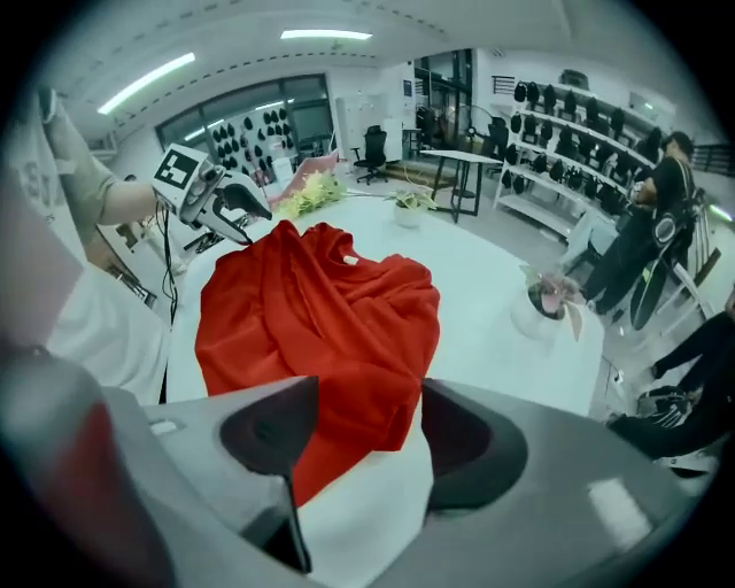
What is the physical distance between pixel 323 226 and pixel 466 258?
26.0 cm

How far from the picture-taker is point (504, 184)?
180.6 cm

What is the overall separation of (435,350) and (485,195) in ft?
11.163

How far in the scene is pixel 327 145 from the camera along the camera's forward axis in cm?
314.9

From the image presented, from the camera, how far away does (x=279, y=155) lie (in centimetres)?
265.0

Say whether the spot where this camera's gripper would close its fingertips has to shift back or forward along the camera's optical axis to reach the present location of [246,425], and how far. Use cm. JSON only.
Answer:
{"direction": "back", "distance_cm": 6.7}

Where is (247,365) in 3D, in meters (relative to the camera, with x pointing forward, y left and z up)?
(0.154, 0.125, -0.075)

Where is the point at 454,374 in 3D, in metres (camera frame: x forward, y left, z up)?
(0.152, -0.086, -0.080)

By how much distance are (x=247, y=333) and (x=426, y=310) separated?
198 mm

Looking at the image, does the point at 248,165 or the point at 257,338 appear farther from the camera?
the point at 248,165

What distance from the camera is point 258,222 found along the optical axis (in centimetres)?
47.6

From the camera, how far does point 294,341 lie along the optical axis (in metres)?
0.160

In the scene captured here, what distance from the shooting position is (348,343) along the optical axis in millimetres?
158

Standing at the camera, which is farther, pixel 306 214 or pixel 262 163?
pixel 262 163

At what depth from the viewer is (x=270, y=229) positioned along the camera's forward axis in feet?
1.394

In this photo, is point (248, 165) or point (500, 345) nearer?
point (500, 345)

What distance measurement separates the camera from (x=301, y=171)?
1.162 m

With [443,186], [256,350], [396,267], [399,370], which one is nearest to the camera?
[399,370]

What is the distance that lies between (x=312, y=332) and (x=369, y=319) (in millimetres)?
58

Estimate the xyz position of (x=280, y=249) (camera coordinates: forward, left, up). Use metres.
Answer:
(0.257, 0.138, 0.071)

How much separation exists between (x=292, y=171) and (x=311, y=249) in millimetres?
3747

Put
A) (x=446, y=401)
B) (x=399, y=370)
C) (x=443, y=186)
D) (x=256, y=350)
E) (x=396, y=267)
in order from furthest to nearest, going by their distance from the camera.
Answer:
(x=443, y=186), (x=396, y=267), (x=256, y=350), (x=399, y=370), (x=446, y=401)

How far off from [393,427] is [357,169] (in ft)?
13.951

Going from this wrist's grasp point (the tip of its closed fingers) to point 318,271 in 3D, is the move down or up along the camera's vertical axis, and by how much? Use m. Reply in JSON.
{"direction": "up", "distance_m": 0.082}

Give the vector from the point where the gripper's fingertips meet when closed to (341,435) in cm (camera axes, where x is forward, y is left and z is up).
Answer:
(0.3, 1.2, -5.4)

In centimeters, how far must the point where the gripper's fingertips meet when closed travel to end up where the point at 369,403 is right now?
2.8

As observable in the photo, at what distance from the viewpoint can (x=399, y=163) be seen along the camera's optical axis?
3319mm
